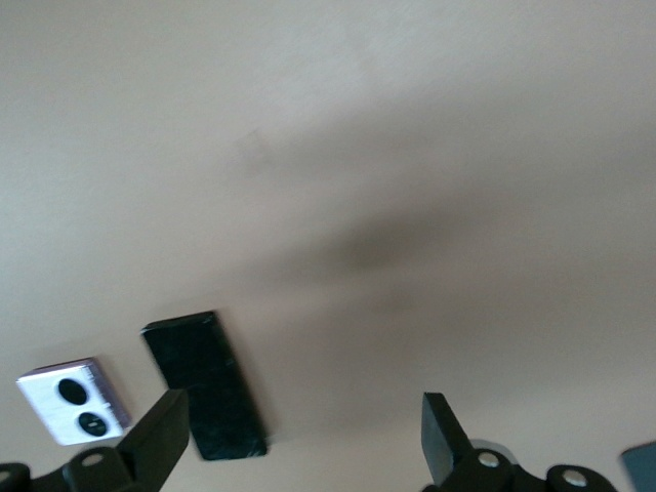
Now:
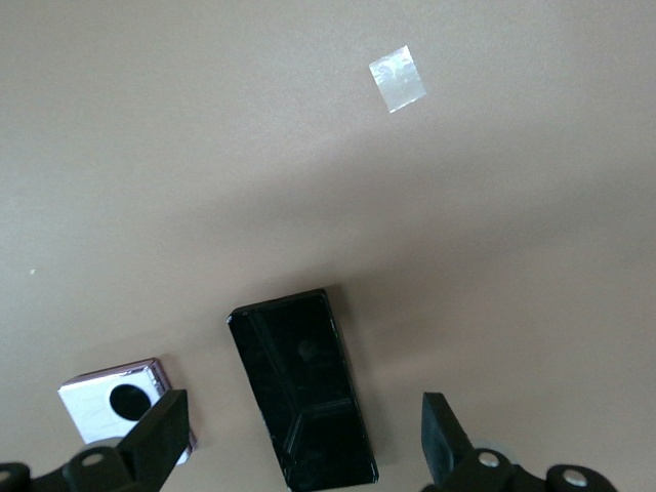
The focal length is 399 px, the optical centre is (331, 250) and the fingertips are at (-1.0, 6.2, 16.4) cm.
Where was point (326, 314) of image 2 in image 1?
[213, 331]
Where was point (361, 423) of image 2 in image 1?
[250, 411]
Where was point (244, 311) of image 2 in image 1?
[154, 326]
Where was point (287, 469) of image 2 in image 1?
[200, 445]
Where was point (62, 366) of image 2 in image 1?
[21, 361]
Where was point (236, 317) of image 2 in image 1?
[148, 330]
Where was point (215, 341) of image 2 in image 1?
[138, 346]
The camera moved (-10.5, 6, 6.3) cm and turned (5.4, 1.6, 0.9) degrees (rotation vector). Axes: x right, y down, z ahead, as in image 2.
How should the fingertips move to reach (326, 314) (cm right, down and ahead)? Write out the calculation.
Same point in image 1: (213, 331)
Lens distortion: small
Without the rotation = (213, 331) rotated by (-5.4, -1.6, -0.9) degrees = (199, 374)
Parallax in x = 199 - 326 = -127 px
Pixels from centre = 199 - 331 = -132 px
Depth = (focal length * move right - pixels from centre * move ahead) / parallax = (399 * (-10.5) - (-132) * 6.3) / (-127) = (-4189.5 - (-831.6)) / (-127) = -3357.9 / (-127) = 26.4 cm
Right of the camera = (x - centre x) * depth / focal length = (326 - 331) * 26.4 / 399 = -0.3 cm
Down from the camera = (y - centre y) * depth / focal length = (314 - 250) * 26.4 / 399 = 4.2 cm
From the fingertips = (right, down, depth) - fingertips = (-0.3, 4.2, 26.4) - (-1.0, 6.2, 16.4) = (0.7, -2.0, 10.0) cm
Between the fingers? no
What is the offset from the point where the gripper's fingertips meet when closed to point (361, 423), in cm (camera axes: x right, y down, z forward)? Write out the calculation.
Same point in image 1: (250, 411)
Lens distortion: small
Without the rotation = (250, 411) rotated by (-5.4, -1.6, -0.9) degrees = (237, 459)
Parallax in x = 237 - 361 = -124 px
Pixels from centre = 237 - 331 = -94 px
Depth = (focal length * move right - pixels from centre * move ahead) / parallax = (399 * (-10.5) - (-94) * 6.3) / (-124) = (-4189.5 - (-592.2)) / (-124) = -3597.3 / (-124) = 29.0 cm
Right of the camera = (x - centre x) * depth / focal length = (361 - 331) * 29.0 / 399 = 2.2 cm
Down from the camera = (y - centre y) * depth / focal length = (423 - 250) * 29.0 / 399 = 12.6 cm
From the fingertips = (right, down, depth) - fingertips = (2.2, 12.6, 29.0) - (-1.0, 6.2, 16.4) = (3.2, 6.4, 12.6) cm
Between the fingers? no
